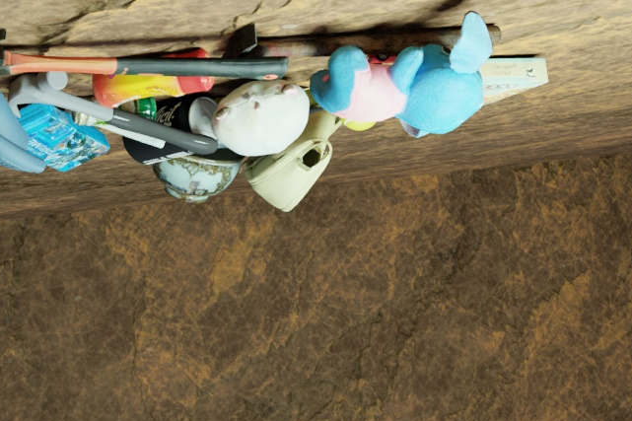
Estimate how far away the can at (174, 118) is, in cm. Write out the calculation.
Endpoints: (123, 141), (213, 111)
Actual span ≈ 13.8 cm
Span in the image = √((213 − 123)² + (141 − 111)²) = 95 px
Focal length ≈ 900 px
Distance = focal length × actual span ÷ span in the image = 900 × 13.8 ÷ 95 = 130.7 cm
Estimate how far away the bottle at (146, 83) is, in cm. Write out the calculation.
Endpoints: (94, 98), (214, 77)
Actual span ≈ 13.8 cm
Span in the image = √((214 − 94)² + (98 − 77)²) = 122 px
Distance = focal length × actual span ÷ span in the image = 900 × 13.8 ÷ 122 = 101.8 cm
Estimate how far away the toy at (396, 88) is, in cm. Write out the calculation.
Endpoints: (311, 95), (492, 46)
Actual span ≈ 20.9 cm
Span in the image = √((492 − 311)² + (95 − 46)²) = 188 px
Distance = focal length × actual span ÷ span in the image = 900 × 20.9 ÷ 188 = 100.1 cm
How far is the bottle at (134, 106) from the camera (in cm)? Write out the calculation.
Endpoints: (72, 115), (157, 107)
Actual span ≈ 11.4 cm
Span in the image = √((157 − 72)² + (115 − 107)²) = 85 px
Distance = focal length × actual span ÷ span in the image = 900 × 11.4 ÷ 85 = 120.7 cm
